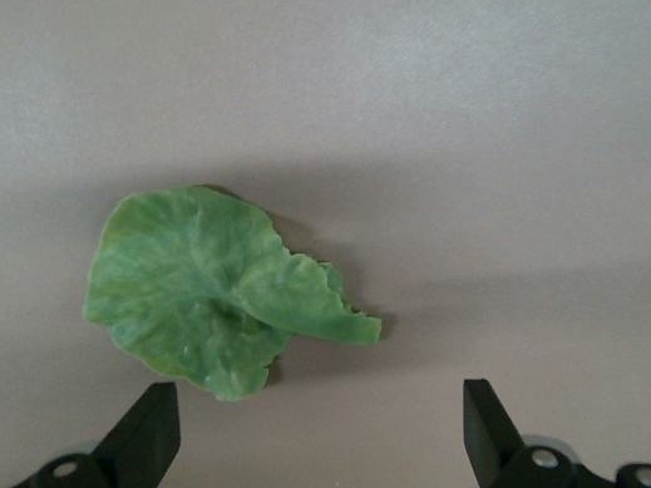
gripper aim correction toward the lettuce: 7 cm left, then 1 cm up
